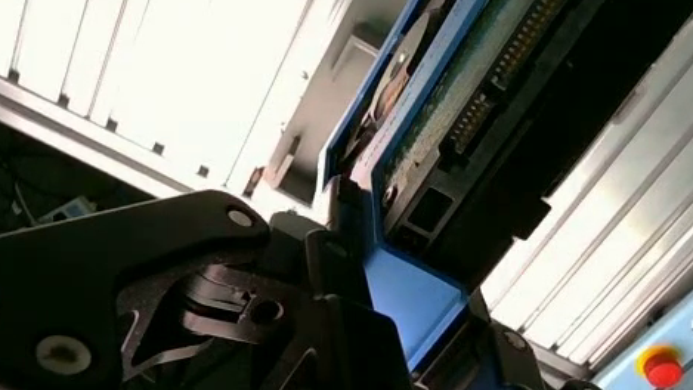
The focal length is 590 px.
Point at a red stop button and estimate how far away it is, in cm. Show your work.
Location: (664, 371)
Edges: (655, 355), (671, 387)
Span in pixels = √((671 − 655)² + (387 − 355)²) = 36 px
True span ≈ 3.1 cm
Distance from the camera = focal length × true span / span in pixels = 590 × 3.1 / 36 = 50.8 cm
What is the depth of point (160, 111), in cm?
45.5
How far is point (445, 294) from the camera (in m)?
0.128
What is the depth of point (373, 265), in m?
0.128
